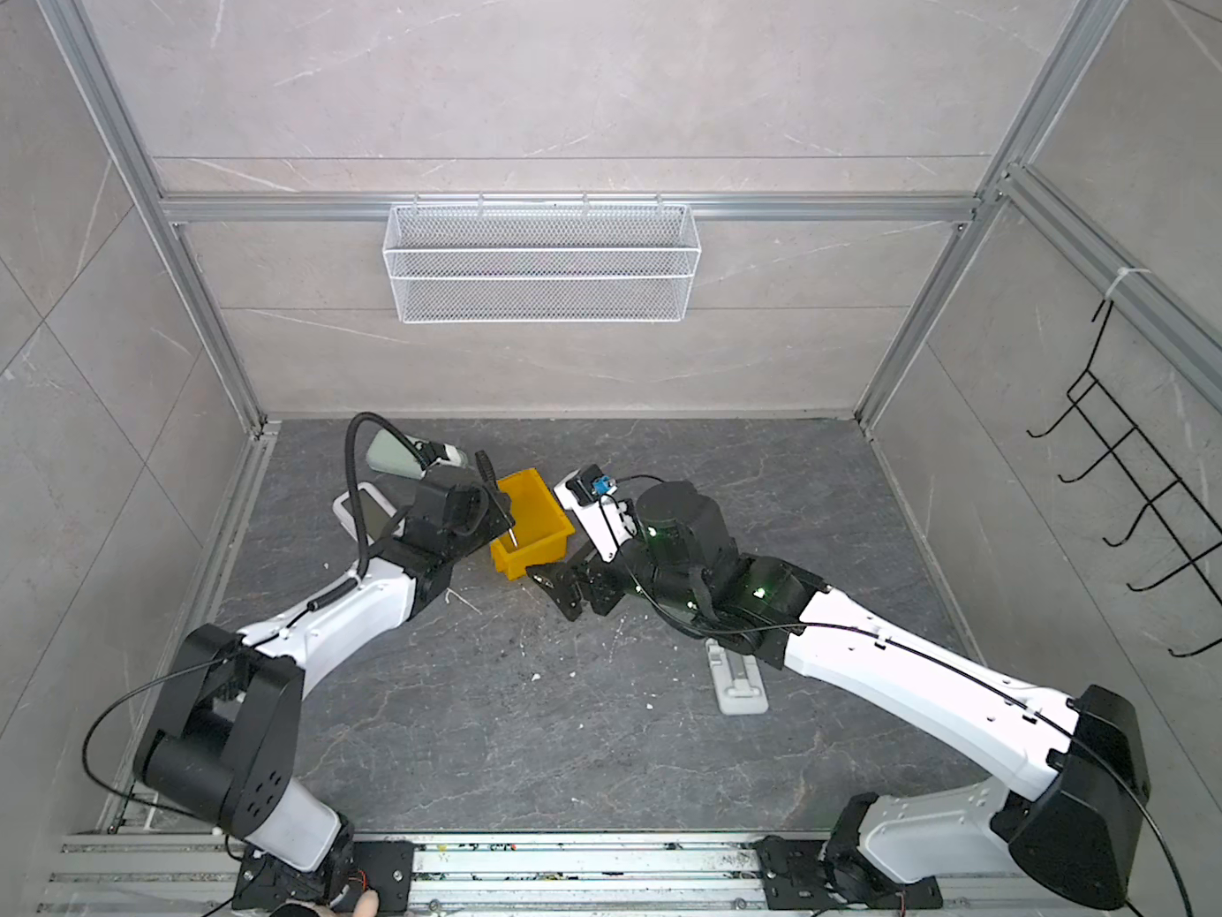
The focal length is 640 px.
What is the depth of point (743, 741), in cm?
85.5
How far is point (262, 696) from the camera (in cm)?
44.4
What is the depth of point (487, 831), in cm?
78.6
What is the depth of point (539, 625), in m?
0.959
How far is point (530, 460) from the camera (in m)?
1.167
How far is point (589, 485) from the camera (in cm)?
62.5
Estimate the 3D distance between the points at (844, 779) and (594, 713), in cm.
32.7
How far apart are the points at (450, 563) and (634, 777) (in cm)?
38.9
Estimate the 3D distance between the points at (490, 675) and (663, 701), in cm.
24.3
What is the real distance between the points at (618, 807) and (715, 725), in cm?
17.3
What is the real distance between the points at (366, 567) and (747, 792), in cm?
56.9
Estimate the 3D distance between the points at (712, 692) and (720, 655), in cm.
5.4
